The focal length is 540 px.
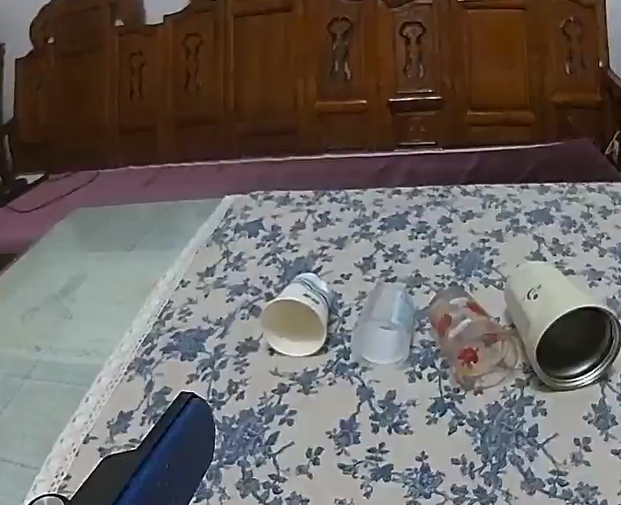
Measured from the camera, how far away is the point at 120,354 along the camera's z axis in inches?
24.10

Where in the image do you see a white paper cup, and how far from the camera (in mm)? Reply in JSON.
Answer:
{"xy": [296, 317], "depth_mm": 558}

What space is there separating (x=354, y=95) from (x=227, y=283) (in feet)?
3.294

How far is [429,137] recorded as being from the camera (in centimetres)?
154.2

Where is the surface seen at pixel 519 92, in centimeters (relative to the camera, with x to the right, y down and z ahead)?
(60.6, -47.9, 145.3)

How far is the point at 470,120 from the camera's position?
1501 mm

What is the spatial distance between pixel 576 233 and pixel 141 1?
5.263ft

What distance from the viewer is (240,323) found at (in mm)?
639

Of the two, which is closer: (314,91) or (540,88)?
(540,88)

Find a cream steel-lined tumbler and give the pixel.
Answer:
[561,326]

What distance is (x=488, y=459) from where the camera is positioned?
1.329 ft

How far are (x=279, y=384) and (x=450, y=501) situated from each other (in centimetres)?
21.4

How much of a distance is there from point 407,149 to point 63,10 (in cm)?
137.4

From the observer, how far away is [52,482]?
1.432ft

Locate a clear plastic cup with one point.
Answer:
(387, 324)

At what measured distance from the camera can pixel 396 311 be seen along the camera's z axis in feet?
1.739

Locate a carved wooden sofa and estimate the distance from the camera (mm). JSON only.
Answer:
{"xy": [344, 67], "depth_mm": 1557}

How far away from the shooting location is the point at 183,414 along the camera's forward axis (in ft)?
0.337

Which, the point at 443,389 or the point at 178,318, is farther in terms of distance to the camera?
the point at 178,318

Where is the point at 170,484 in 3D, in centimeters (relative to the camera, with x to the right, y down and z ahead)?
(-2.8, 4.3, 9.3)

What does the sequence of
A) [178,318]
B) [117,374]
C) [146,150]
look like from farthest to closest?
[146,150]
[178,318]
[117,374]

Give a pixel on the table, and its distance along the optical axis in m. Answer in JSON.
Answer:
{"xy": [81, 295], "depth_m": 0.763}
